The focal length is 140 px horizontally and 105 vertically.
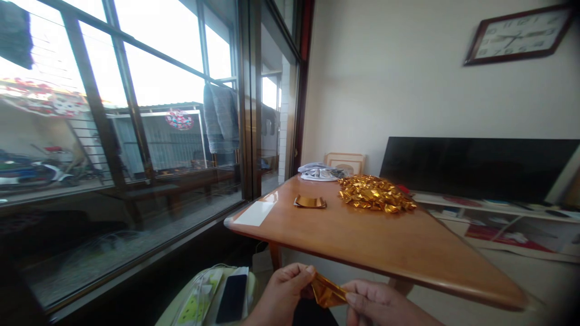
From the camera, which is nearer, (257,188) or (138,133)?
(257,188)

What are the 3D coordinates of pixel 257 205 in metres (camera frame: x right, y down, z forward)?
(-0.268, 0.397, 1.135)

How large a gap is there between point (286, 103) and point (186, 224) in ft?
7.252

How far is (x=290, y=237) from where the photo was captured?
46.7cm

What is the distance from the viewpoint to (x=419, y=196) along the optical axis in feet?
4.892

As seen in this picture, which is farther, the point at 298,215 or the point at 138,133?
the point at 138,133

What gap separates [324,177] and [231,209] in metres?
0.764

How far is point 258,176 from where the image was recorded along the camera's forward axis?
1.088m

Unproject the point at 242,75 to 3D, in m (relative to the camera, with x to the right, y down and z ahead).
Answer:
(-0.292, -0.722, 0.862)

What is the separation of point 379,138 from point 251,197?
62.01 inches

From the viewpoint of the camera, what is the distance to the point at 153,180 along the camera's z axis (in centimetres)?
169.3

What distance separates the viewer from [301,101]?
163.6 cm

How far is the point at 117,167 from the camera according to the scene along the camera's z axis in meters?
1.469

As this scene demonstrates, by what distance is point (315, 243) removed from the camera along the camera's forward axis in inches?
17.32

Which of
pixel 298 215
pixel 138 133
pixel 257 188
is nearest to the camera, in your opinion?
pixel 298 215

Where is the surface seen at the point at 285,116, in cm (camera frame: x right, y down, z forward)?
(-7.4, -82.4, 174.9)

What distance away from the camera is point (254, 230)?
499 millimetres

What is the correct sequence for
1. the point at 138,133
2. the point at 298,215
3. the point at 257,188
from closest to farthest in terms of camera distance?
the point at 298,215 → the point at 257,188 → the point at 138,133

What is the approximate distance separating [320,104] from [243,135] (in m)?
1.404

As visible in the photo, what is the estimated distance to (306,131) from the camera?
1871 millimetres

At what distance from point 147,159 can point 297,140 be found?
1.782 meters

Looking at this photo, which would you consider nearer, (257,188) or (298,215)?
(298,215)

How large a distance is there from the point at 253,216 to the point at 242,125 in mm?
804
